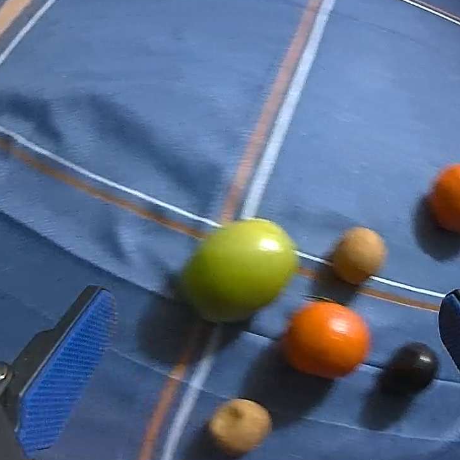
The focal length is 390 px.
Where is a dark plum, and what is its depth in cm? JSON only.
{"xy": [409, 367], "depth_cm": 15.3}
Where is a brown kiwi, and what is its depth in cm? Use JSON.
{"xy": [241, 426], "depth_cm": 13.5}
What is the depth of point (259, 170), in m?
0.206
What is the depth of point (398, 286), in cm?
18.9
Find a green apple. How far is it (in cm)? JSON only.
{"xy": [240, 268], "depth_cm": 15.1}
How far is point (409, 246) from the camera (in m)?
0.199
